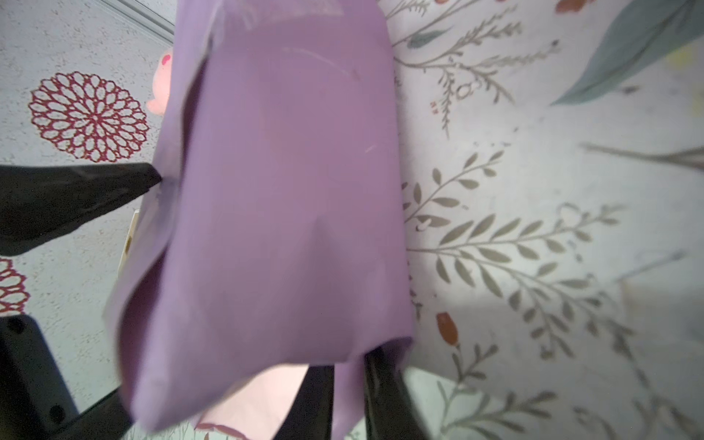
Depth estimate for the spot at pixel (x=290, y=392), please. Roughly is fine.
Around 13 centimetres.

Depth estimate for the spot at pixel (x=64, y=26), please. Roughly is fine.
Around 48 centimetres.

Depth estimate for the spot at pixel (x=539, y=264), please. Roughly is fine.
Around 7 centimetres.

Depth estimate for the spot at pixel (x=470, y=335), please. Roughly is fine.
Around 8 centimetres.

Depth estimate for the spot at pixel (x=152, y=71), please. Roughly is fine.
Around 58 centimetres.

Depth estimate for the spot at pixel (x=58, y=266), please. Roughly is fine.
Around 47 centimetres.

